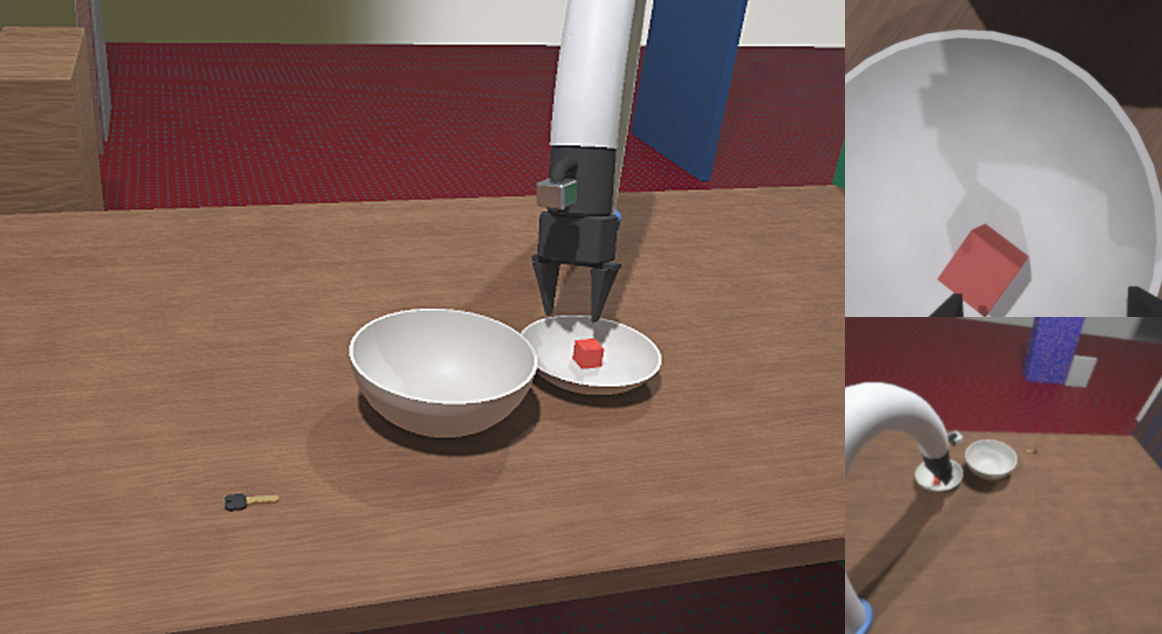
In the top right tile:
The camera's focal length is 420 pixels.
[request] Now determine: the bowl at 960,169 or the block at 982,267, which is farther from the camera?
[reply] The bowl
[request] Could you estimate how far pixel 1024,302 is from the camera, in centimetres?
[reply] Around 17.8 cm
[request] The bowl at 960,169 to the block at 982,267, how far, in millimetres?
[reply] Around 47 mm
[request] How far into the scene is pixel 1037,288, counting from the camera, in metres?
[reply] Around 0.177 m
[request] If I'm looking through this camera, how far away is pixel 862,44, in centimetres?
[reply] Around 20.2 cm
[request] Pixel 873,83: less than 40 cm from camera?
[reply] Yes
